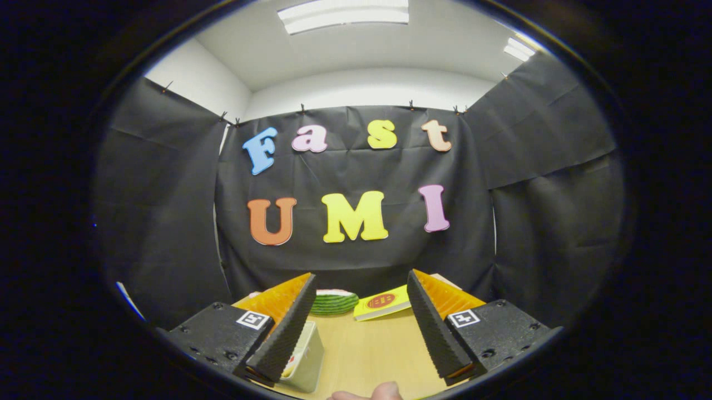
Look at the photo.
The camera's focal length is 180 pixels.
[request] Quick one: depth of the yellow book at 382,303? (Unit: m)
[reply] 0.680
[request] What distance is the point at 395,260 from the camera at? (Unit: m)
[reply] 0.984
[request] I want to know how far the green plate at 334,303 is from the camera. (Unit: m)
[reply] 0.660
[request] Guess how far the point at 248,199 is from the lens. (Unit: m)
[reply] 1.092
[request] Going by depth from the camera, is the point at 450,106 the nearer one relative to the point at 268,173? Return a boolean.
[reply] False
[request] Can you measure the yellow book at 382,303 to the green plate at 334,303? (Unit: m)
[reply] 0.208
